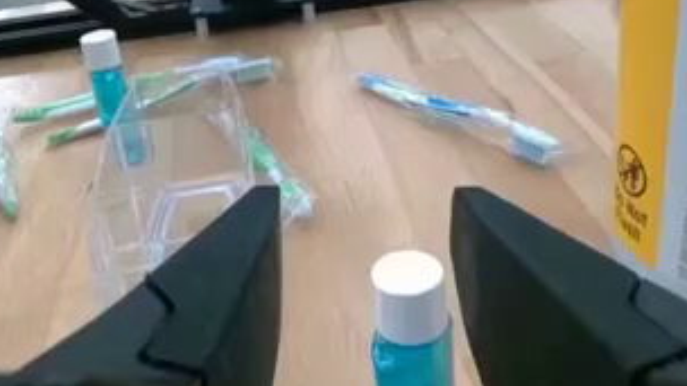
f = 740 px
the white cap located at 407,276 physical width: 20 mm.
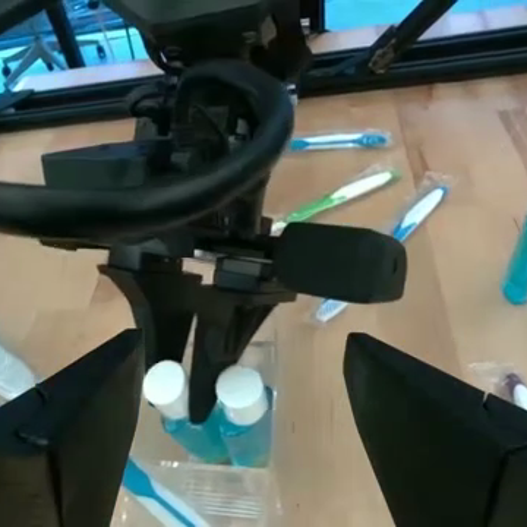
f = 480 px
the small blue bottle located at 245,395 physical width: 24 mm.
